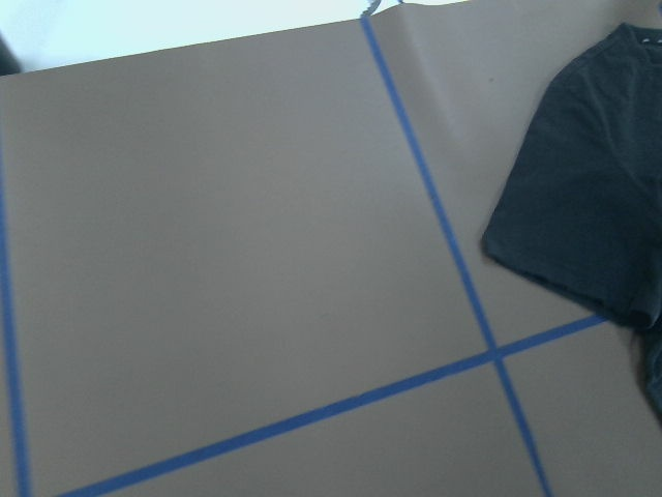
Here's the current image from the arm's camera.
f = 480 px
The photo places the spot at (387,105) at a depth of 20.7 inches.
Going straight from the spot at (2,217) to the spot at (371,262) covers 13.4 inches.
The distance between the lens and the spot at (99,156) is 18.3 inches.
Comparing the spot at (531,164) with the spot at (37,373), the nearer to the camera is the spot at (37,373).
